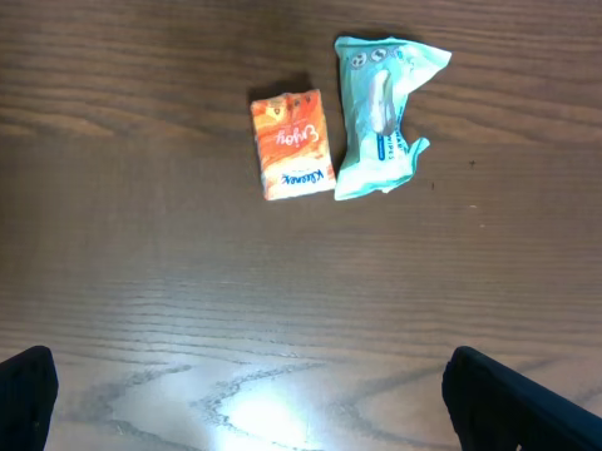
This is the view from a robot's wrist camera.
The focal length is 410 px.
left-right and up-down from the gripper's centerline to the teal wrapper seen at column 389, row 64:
9.8 cm to the right, then 4.9 cm up.
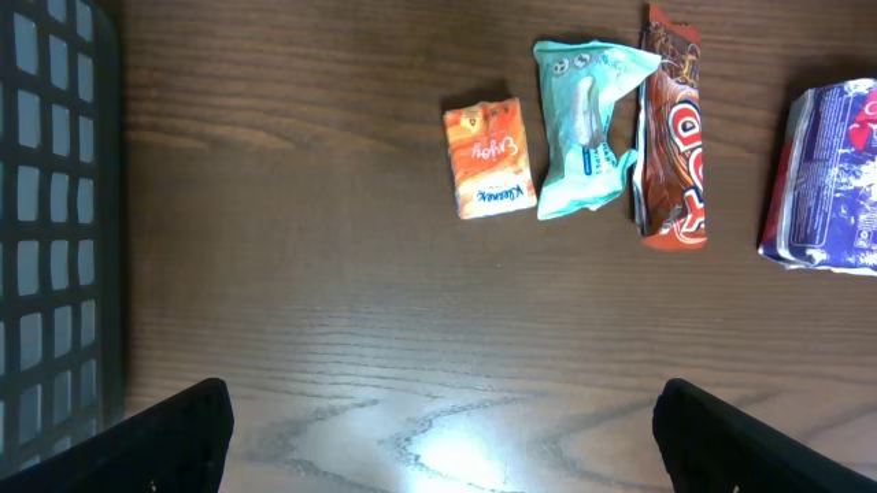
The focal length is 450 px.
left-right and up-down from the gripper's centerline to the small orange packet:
2.7 cm to the right, then 1.5 cm up.
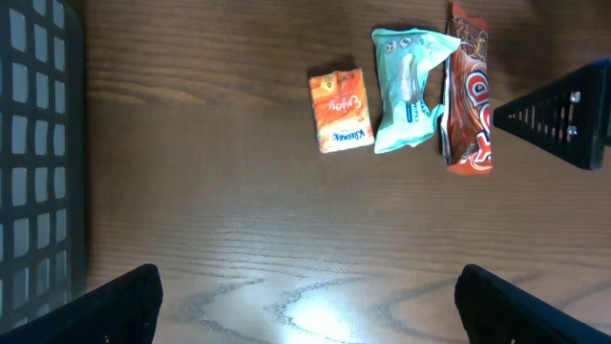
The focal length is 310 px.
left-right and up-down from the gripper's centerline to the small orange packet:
2.9 cm to the right, then 1.5 cm up.
